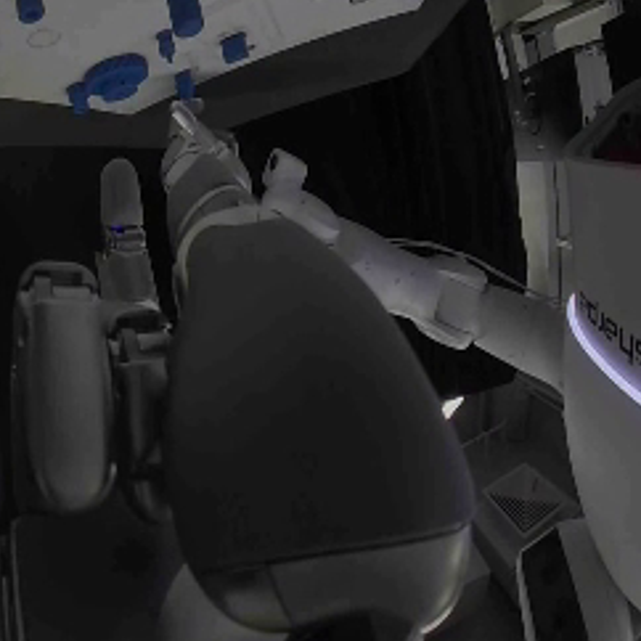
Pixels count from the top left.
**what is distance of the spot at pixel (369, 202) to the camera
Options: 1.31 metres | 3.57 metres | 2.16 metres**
1.31 metres

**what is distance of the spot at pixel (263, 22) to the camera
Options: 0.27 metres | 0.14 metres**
0.27 metres

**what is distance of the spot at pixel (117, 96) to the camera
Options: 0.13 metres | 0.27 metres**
0.27 metres

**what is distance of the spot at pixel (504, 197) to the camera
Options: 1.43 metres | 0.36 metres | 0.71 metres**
1.43 metres

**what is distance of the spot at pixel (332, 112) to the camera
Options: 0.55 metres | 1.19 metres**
1.19 metres

